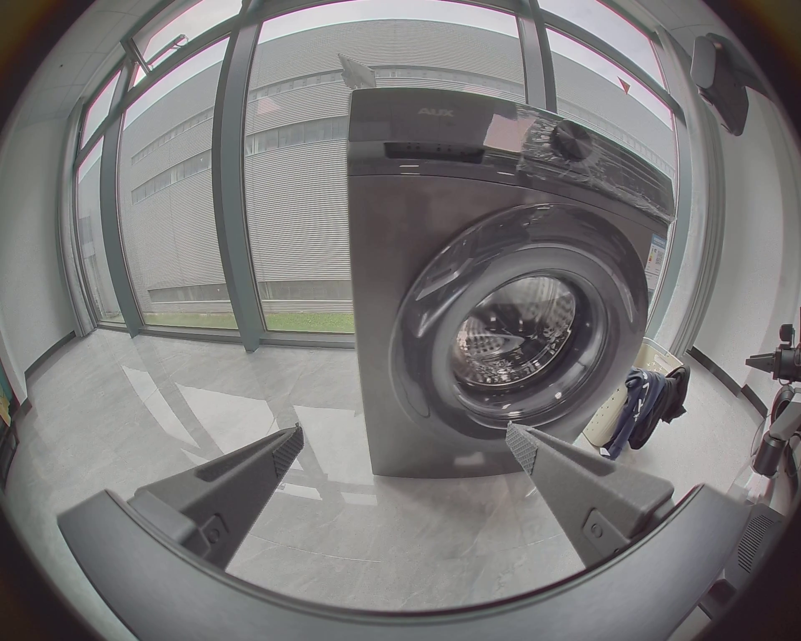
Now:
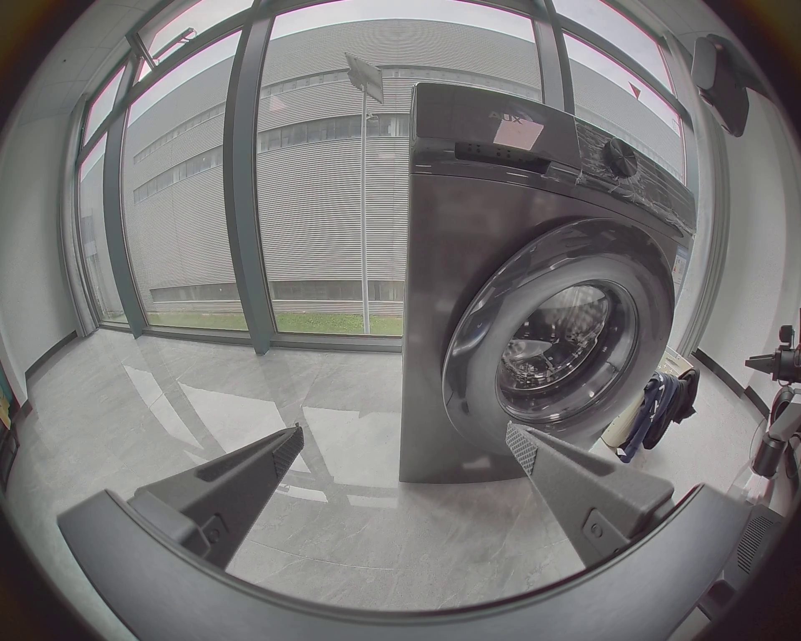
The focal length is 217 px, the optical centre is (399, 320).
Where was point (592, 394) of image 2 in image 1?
[561, 392]
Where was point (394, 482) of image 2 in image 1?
[371, 475]
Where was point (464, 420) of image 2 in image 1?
[420, 413]
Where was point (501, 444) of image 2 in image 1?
[467, 440]
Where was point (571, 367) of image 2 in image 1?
[539, 364]
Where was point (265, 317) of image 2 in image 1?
[254, 316]
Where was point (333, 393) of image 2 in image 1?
[316, 389]
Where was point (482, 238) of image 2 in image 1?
[422, 233]
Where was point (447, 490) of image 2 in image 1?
[421, 485]
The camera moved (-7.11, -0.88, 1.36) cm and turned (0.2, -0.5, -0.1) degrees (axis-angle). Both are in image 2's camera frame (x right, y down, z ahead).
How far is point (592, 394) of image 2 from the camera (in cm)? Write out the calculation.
In image 1: (561, 392)
Lens distortion: too large to triangulate
Depth ≈ 35.2 cm
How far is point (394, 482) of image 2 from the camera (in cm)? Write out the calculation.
In image 1: (371, 475)
Lens distortion: too large to triangulate
Depth ≈ 54.1 cm
